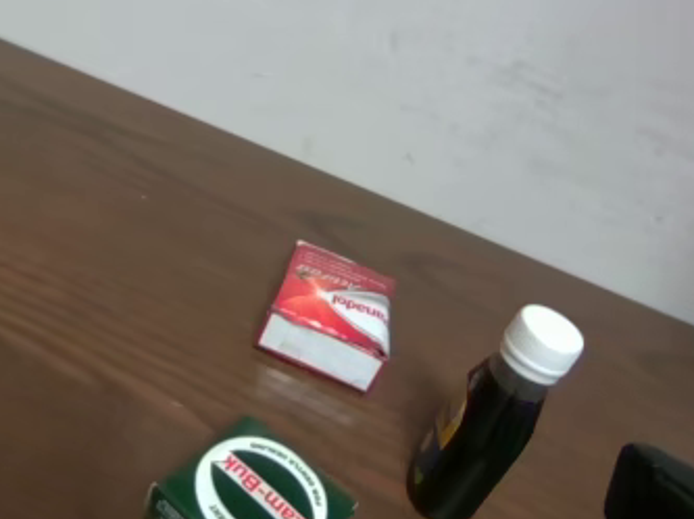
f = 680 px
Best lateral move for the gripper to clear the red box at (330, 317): left.
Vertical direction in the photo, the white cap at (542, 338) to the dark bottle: down.
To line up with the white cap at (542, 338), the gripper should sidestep right.
